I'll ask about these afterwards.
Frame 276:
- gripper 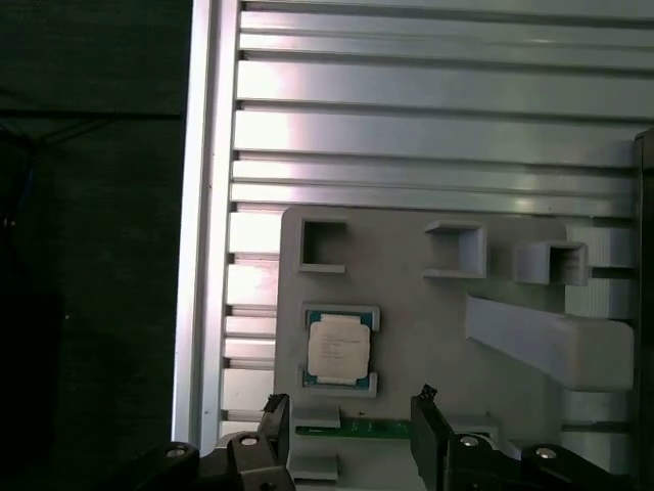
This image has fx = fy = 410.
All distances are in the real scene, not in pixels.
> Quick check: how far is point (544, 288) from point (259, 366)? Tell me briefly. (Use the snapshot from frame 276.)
Between point (544, 288) and point (259, 366), the distance is 226 millimeters.
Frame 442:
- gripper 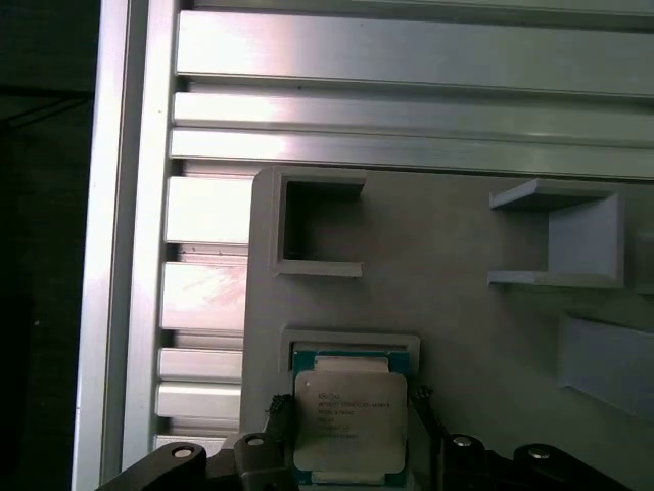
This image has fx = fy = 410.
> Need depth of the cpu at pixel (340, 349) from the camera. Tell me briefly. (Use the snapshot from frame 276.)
The cpu at pixel (340, 349) sits 287 millimeters from the camera.
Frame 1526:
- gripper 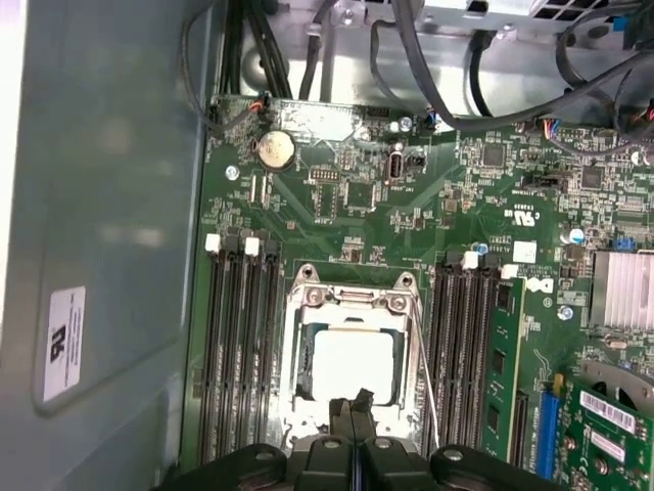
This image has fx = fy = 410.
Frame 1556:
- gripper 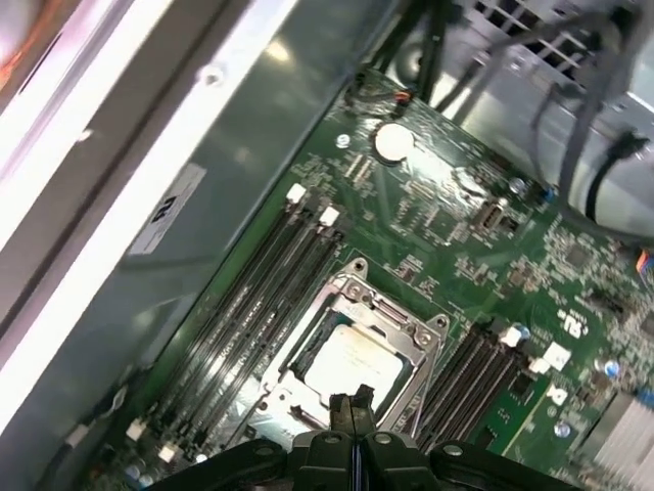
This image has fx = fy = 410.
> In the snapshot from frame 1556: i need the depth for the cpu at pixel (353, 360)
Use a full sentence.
From where the picture was taken, the cpu at pixel (353, 360) is about 219 millimeters away.
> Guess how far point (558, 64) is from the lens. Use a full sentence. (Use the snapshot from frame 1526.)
From where the picture was taken, point (558, 64) is about 220 millimeters away.
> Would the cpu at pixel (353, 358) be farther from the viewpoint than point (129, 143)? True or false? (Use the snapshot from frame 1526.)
True
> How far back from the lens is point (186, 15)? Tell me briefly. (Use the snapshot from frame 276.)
Point (186, 15) is at a depth of 1172 millimeters.
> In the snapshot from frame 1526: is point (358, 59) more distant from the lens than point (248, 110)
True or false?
True
